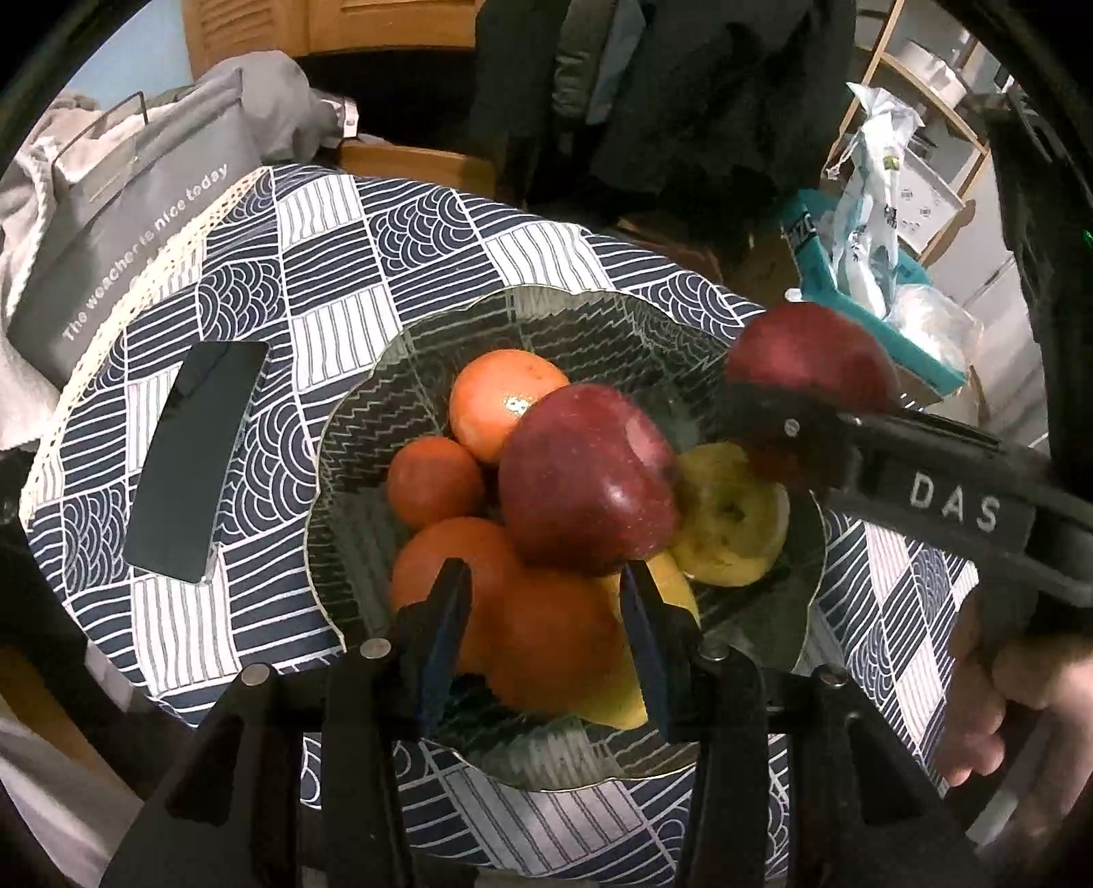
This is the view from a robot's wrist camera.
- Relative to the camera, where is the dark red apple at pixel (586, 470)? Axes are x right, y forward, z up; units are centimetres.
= (1.3, 12.6, -0.3)
